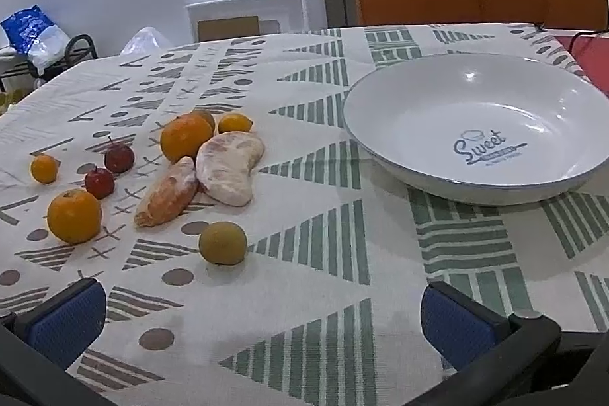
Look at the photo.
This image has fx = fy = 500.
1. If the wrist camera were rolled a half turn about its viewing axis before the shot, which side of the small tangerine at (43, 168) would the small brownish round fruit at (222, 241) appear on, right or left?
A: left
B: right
A
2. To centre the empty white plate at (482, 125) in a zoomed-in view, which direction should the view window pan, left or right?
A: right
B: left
A
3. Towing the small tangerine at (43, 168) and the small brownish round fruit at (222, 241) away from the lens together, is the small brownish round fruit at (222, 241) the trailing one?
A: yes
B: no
A
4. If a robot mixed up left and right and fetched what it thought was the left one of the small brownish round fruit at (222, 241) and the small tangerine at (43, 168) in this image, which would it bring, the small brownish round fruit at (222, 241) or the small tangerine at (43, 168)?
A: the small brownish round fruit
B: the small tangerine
A
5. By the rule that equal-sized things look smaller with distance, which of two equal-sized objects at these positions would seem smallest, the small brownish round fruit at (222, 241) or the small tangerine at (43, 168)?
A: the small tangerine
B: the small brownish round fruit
A
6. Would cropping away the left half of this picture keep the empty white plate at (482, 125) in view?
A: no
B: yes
B
